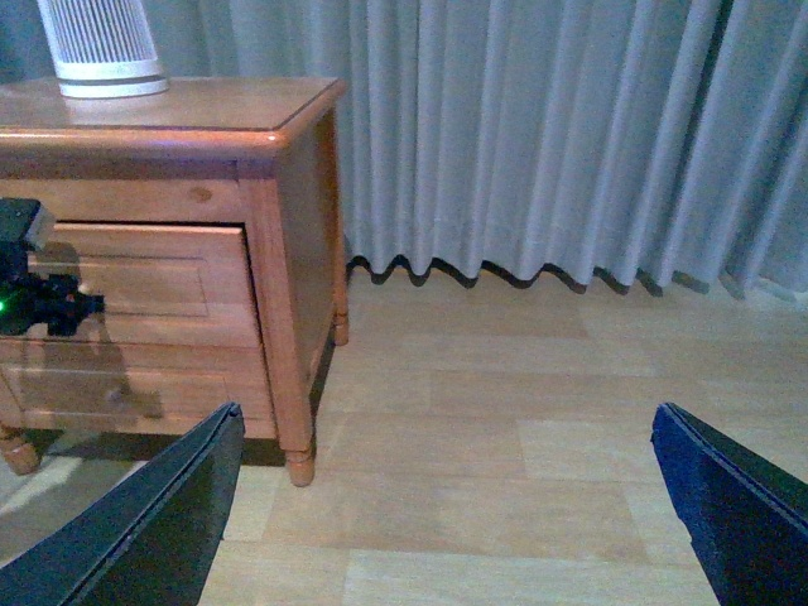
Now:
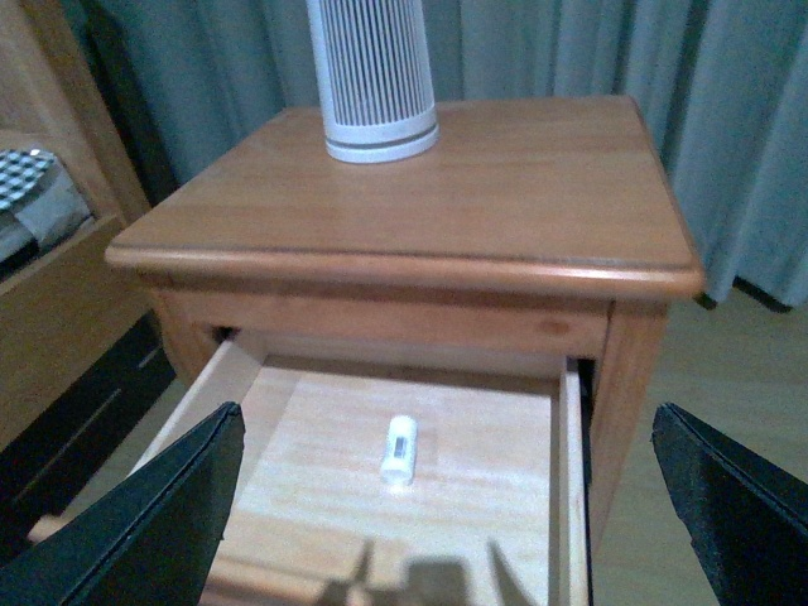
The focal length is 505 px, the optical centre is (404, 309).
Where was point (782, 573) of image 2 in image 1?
on the gripper
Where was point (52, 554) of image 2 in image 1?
on the gripper
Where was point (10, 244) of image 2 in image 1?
out of view
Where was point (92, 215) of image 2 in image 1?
out of view
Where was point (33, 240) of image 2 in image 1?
out of view
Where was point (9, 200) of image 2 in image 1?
out of view
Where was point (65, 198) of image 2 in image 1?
out of view
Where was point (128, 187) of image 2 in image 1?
out of view
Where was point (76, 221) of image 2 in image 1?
out of view
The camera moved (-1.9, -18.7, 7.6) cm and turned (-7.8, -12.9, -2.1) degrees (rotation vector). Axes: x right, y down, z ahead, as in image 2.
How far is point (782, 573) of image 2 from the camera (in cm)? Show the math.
Match in image 1: it moves with the camera, so can't triangulate
Depth by eye ≈ 7.2 cm
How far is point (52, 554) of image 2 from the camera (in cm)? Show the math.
Match in image 1: it moves with the camera, so can't triangulate
Depth by eye ≈ 6.3 cm
